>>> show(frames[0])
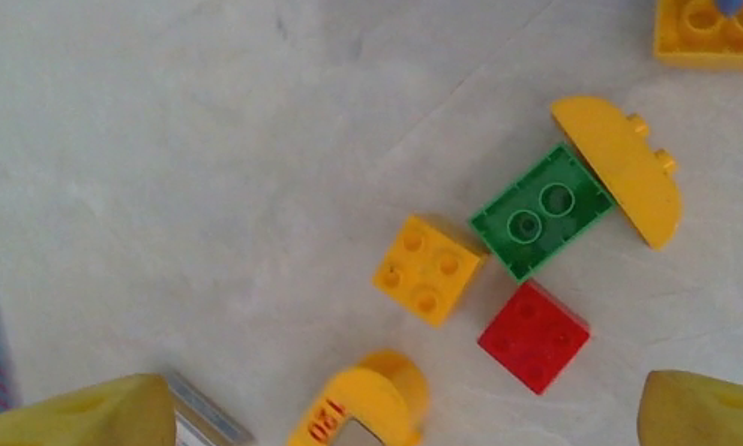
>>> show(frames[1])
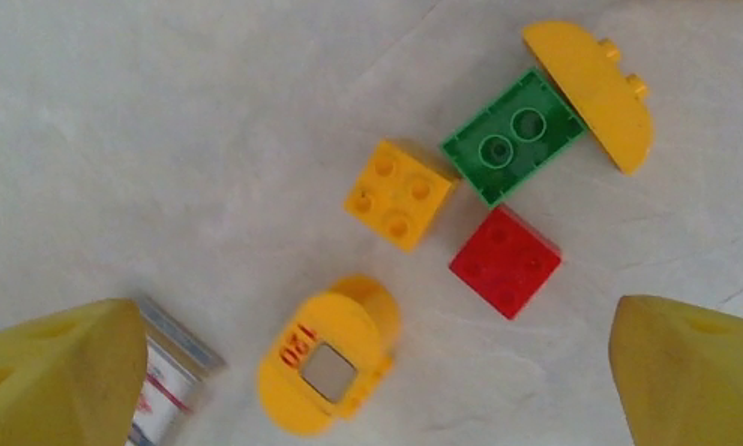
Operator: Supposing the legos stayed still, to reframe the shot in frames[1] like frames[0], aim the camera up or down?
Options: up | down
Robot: up
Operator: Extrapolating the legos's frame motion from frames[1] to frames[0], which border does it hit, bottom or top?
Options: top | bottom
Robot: bottom
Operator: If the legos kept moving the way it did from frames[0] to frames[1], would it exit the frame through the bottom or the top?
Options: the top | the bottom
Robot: the top
